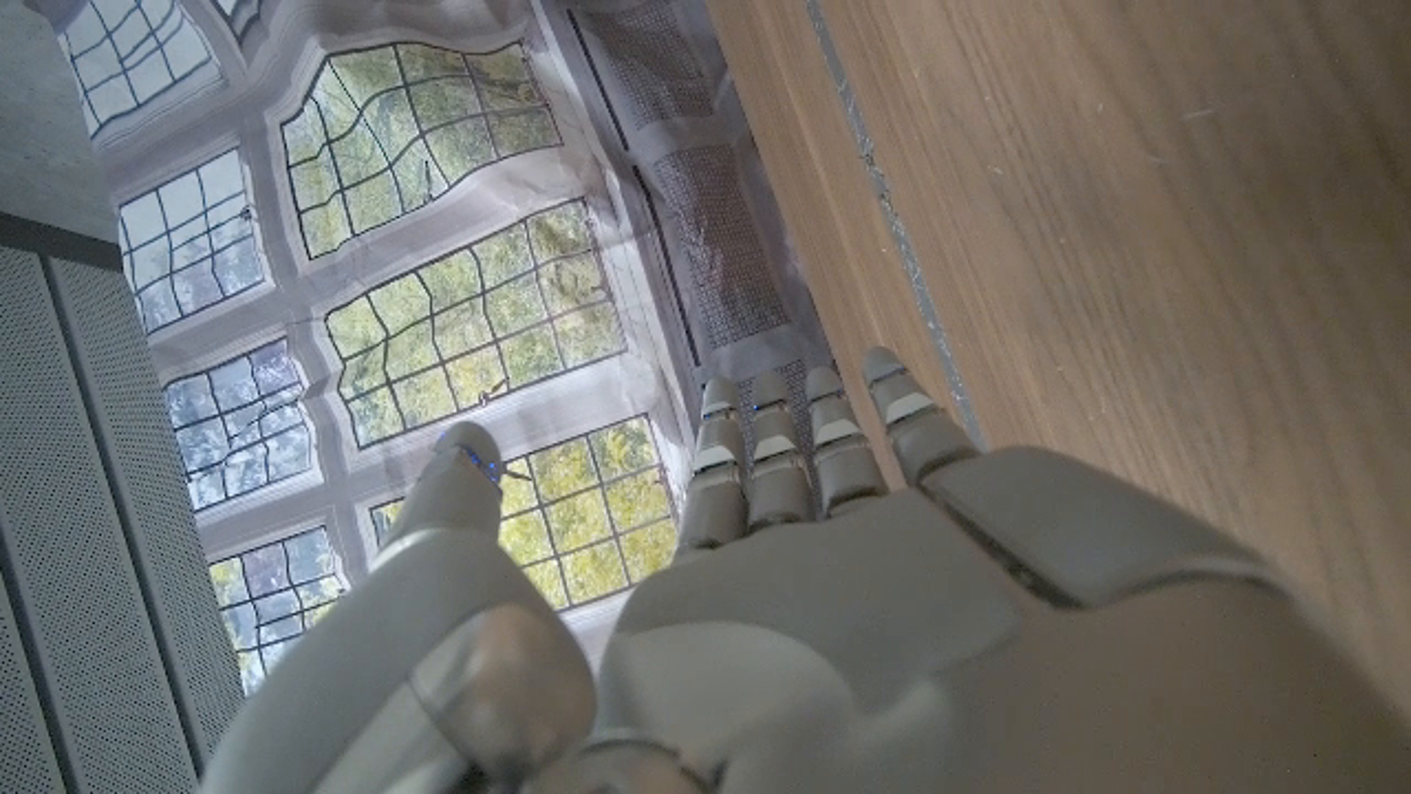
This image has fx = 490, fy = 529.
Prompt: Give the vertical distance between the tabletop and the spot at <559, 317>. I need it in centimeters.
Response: 27.0 cm

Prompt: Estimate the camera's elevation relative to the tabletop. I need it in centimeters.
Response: 13.9 cm

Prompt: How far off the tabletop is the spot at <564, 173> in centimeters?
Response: 21.4 cm

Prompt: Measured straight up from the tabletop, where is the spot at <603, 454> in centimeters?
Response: 27.7 cm

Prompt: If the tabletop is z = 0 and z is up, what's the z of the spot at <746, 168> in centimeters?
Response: 2.0 cm

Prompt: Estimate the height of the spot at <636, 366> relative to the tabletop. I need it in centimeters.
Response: 21.1 cm

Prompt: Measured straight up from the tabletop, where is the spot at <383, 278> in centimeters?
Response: 45.2 cm

